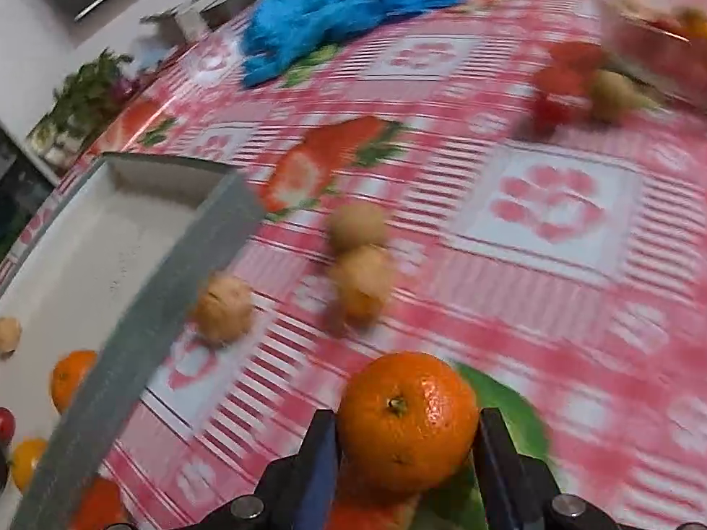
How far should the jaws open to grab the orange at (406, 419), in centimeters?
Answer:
3.4 cm
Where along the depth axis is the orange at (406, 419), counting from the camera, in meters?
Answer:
0.103 m
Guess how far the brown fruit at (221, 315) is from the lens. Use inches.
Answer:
6.8 in
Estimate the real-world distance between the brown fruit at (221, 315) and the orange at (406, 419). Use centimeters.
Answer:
10.6 cm
